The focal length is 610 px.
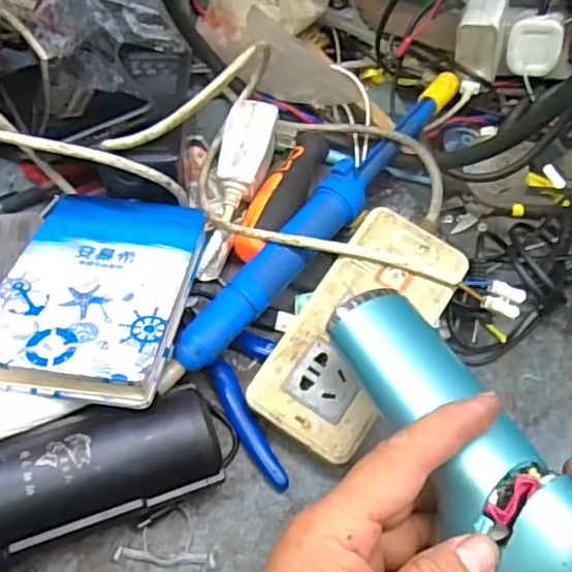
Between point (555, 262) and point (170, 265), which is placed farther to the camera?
point (555, 262)

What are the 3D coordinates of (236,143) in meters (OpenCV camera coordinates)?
(-0.033, -0.098, 0.418)

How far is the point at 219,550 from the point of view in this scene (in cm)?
32.9

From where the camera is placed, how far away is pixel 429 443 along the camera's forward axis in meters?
0.235

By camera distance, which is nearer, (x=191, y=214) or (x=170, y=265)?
(x=170, y=265)

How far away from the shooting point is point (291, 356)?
347mm

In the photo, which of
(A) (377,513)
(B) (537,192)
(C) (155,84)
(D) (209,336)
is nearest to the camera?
(A) (377,513)

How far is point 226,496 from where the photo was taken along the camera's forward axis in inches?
13.58

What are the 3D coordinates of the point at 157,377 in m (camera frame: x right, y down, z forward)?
(-0.067, 0.048, 0.321)

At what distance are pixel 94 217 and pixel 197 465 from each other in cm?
17.2

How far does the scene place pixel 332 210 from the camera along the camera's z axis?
1.302 feet

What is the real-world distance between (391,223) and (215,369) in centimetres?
14.0

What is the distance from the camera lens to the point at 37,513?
0.292 metres

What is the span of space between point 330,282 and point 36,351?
16.5 cm

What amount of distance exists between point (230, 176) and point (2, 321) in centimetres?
17.2

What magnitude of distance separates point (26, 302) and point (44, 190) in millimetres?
143

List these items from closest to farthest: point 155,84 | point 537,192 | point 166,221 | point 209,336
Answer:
point 209,336 → point 166,221 → point 155,84 → point 537,192

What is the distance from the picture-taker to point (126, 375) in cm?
29.7

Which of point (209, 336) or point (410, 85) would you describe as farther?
point (410, 85)

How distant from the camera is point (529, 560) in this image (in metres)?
0.232

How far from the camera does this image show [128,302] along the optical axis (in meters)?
0.333

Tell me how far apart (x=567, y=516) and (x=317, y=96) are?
0.345m

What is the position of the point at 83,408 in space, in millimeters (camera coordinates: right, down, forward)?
(-109, 66, 328)
